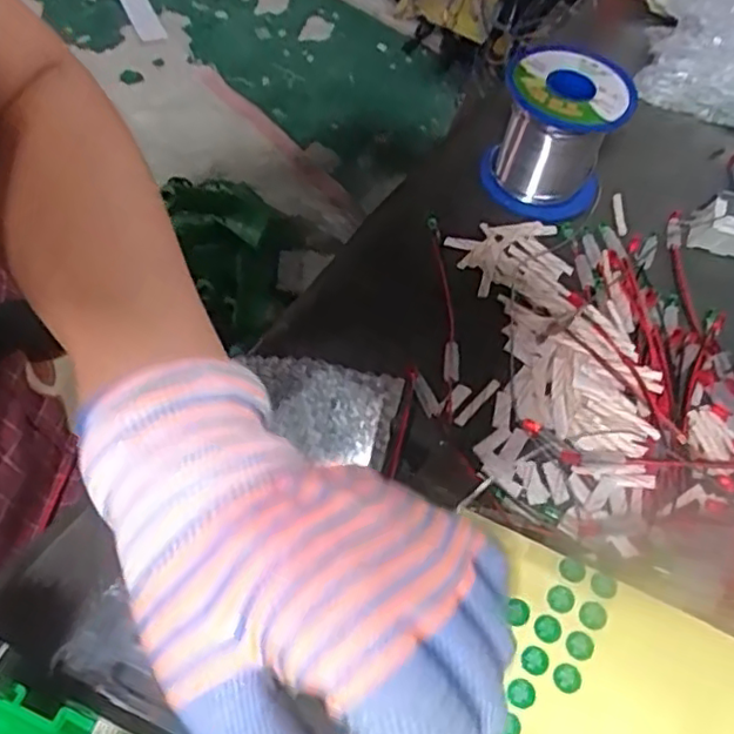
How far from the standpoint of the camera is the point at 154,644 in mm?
174

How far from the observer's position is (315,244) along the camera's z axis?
994mm

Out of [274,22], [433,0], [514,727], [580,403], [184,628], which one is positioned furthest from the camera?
[274,22]

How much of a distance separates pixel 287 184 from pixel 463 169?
113.6 centimetres

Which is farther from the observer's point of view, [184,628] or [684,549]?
[684,549]

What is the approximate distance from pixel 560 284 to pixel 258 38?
5.340ft

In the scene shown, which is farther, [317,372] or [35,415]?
[35,415]

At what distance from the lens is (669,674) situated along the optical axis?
248mm

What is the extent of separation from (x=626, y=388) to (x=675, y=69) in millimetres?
254

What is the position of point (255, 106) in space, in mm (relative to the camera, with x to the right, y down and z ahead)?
(-254, -593, 1615)

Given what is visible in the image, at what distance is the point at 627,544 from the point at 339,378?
138 mm

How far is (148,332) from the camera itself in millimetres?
228

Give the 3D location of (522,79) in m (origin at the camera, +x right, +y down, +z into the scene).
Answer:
(0.080, -0.148, 0.366)

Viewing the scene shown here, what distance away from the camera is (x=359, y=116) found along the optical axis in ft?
5.305

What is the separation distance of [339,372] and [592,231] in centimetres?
17.3

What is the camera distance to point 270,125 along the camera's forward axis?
158.8cm

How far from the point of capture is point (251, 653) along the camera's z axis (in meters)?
0.166

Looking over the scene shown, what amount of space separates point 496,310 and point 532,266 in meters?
0.037

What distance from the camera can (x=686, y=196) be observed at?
409 millimetres

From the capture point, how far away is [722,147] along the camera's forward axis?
450 millimetres

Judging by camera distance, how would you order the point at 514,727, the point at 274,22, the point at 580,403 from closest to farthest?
the point at 514,727 < the point at 580,403 < the point at 274,22

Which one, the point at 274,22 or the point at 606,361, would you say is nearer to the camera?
the point at 606,361

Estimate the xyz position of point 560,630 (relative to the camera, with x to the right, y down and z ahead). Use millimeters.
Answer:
(70, 95, 255)
